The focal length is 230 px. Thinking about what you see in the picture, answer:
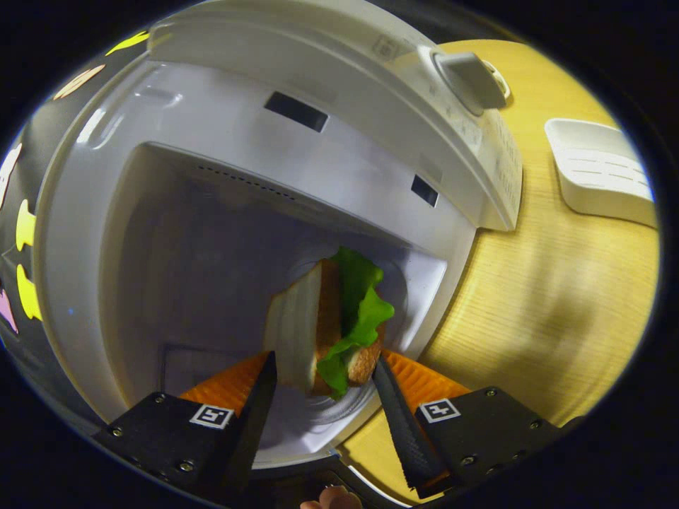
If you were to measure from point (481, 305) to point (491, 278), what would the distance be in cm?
2.6

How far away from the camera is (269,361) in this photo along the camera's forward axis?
0.116 m

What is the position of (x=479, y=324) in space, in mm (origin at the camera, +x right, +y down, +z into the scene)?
(115, 63, 149)

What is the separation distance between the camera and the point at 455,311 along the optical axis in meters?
0.170

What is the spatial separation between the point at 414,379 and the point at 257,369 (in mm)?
84

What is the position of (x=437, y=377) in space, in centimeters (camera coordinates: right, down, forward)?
(5.4, 7.2, 9.4)

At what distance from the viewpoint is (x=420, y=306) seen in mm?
152

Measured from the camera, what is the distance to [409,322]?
153 mm

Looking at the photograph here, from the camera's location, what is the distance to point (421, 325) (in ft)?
0.500

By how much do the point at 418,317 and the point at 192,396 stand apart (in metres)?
0.151

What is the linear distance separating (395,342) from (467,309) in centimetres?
6.9

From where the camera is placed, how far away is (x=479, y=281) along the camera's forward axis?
16.0 cm

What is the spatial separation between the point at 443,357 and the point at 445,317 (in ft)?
0.134

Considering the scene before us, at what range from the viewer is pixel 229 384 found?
8.2 cm

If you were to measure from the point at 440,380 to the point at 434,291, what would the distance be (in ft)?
0.244

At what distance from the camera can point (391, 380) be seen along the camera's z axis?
9.7cm

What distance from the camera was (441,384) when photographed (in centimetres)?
8.6

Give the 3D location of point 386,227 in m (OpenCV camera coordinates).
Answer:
(0.021, -0.014, 0.100)
